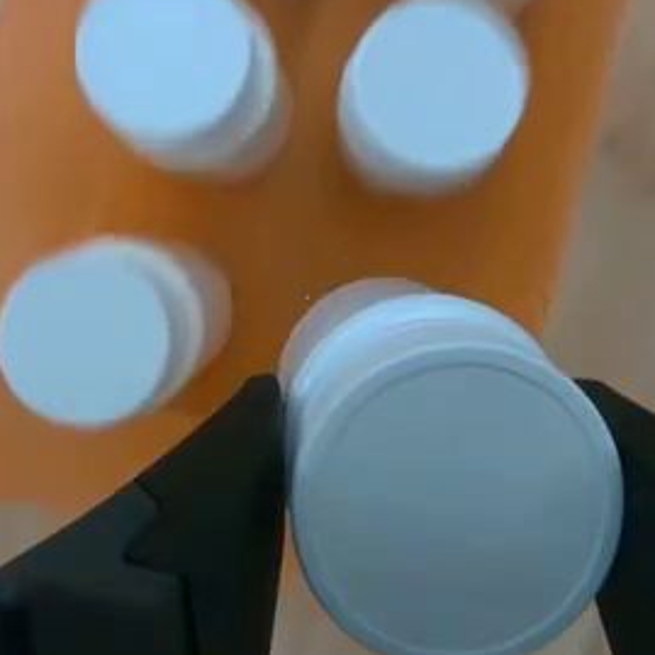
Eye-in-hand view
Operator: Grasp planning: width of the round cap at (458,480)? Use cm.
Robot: 3.5
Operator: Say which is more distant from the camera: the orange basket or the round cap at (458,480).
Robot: orange basket
